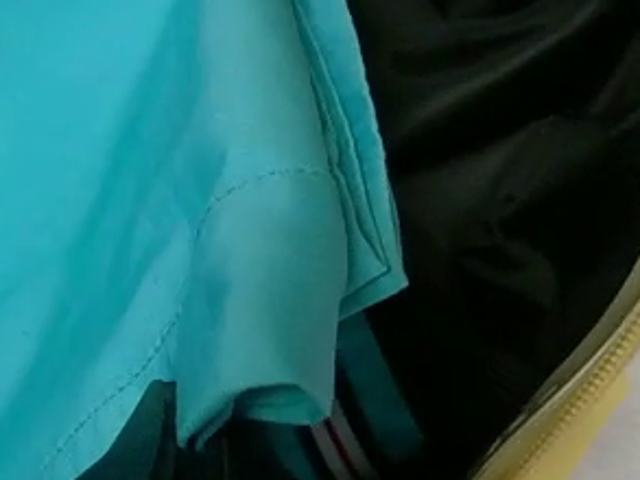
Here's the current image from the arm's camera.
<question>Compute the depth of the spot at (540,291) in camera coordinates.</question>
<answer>8.8 inches</answer>
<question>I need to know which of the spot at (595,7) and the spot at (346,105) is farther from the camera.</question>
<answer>The spot at (595,7)</answer>
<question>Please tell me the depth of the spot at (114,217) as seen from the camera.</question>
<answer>8.5 inches</answer>
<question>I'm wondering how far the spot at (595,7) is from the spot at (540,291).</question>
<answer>2.8 inches</answer>
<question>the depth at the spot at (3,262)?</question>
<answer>9.0 inches</answer>
